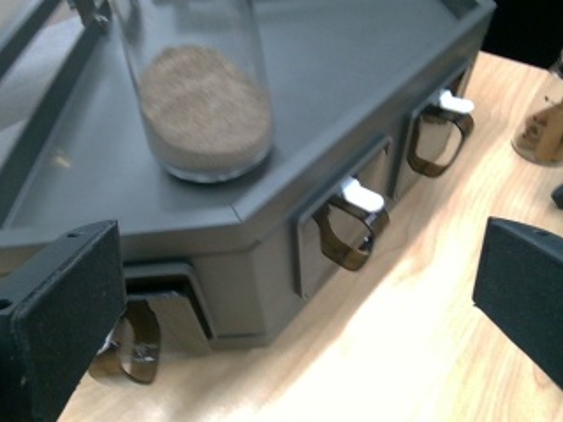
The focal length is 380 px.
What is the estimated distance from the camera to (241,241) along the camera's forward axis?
0.159m

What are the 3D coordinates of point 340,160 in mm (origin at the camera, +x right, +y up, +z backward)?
(29, 25, -197)

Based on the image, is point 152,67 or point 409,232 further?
point 409,232

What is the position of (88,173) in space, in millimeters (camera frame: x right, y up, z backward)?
(-113, 22, -216)

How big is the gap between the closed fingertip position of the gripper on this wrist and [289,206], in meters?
0.061

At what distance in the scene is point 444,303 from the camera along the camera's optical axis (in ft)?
0.861

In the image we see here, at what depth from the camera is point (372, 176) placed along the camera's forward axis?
235 mm

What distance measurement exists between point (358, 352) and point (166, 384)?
11.8cm

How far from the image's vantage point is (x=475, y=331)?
25.0 cm

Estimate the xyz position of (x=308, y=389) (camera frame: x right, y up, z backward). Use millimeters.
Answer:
(16, -105, -224)

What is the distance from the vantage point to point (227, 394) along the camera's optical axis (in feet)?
0.724

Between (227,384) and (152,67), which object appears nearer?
(152,67)

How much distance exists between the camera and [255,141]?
0.200 metres

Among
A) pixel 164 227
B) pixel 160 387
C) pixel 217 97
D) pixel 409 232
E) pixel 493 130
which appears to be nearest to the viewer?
pixel 164 227

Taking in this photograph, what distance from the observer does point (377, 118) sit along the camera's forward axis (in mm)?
207

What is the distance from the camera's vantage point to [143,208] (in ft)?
0.656

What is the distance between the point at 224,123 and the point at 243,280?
0.251 feet

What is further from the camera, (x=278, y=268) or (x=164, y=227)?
(x=278, y=268)

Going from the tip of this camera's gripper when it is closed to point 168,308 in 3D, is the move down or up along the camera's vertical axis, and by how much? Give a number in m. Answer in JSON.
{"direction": "down", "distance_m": 0.038}

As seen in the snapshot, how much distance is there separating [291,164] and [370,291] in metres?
0.135

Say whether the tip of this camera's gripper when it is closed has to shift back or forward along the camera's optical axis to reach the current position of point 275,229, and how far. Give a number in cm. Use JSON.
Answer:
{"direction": "forward", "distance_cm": 6.0}

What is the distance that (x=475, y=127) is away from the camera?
0.389m

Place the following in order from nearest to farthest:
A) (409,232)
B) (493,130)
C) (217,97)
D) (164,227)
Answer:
(164,227) → (217,97) → (409,232) → (493,130)

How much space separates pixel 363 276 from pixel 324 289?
30mm

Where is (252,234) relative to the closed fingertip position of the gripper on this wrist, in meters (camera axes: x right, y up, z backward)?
(-0.015, -0.002, -0.047)

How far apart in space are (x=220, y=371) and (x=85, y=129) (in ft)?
0.581

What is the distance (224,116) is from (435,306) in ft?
0.611
